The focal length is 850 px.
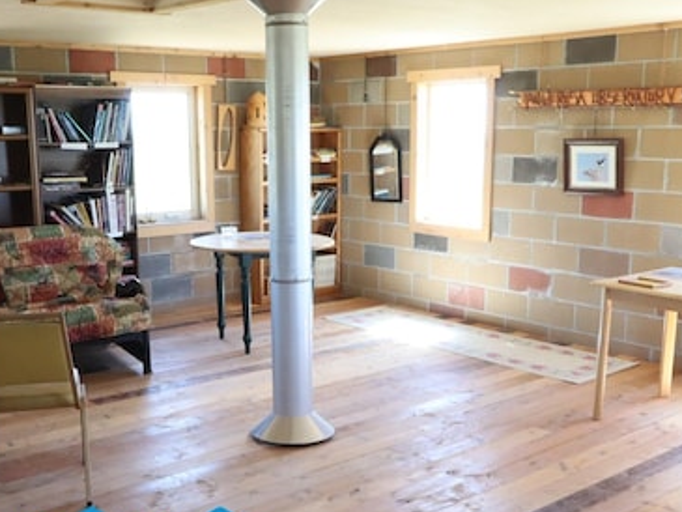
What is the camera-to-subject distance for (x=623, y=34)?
545 cm

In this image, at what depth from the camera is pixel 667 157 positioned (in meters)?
5.31

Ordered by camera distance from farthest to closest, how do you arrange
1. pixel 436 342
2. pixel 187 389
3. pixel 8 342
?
pixel 436 342, pixel 187 389, pixel 8 342

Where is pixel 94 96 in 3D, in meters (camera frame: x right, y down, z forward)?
(-1.76, -1.14, 6.08)

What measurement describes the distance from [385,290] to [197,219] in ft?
5.64

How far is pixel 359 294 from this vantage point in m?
7.57

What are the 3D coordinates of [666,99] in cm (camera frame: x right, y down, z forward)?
(192, -91, 519)

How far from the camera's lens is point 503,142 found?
20.6 feet

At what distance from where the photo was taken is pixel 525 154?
20.1ft

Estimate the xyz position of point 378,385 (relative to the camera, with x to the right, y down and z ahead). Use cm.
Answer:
(21, 75, 490)

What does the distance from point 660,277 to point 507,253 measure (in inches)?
77.8

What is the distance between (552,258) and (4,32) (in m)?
3.89

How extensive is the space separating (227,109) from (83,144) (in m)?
1.35

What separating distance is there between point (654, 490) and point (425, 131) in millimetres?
3912

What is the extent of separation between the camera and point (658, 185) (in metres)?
5.37

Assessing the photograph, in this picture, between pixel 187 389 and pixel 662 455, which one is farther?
pixel 187 389

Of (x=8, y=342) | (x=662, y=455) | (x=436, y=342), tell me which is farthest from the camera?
(x=436, y=342)

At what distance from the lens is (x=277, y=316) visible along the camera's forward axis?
12.9 feet

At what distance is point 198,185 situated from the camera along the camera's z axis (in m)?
6.88

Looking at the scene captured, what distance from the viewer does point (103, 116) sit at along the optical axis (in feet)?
19.8

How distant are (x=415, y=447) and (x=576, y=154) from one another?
2.67 metres

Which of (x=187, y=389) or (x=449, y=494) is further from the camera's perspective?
(x=187, y=389)

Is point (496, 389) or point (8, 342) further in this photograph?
point (496, 389)
